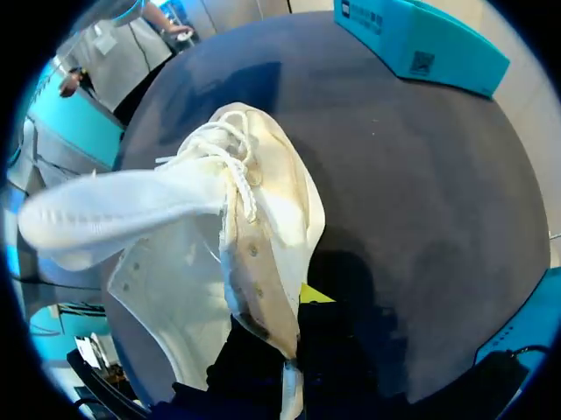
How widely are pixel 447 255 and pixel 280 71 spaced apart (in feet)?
1.127

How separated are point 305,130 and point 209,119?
155 mm

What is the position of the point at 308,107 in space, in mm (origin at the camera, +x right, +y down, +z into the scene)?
(19, -136, 203)

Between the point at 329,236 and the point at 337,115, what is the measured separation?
0.465ft

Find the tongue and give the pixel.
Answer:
[113, 210]

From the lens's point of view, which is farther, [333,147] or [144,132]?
[144,132]

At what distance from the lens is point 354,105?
0.632ft

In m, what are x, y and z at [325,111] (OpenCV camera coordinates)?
(0.040, -0.126, 0.196)

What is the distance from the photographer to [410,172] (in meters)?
0.160

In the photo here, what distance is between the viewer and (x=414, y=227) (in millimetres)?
147

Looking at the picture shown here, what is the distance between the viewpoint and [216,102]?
24.1cm

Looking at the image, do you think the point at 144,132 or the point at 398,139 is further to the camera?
the point at 144,132

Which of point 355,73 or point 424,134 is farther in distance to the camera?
point 355,73

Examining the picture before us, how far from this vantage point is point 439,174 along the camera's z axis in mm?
153

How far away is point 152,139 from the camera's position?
0.851ft

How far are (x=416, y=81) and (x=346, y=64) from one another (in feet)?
0.401

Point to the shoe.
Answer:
(262, 227)

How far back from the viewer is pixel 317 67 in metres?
0.225

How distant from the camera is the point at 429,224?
14.5 centimetres
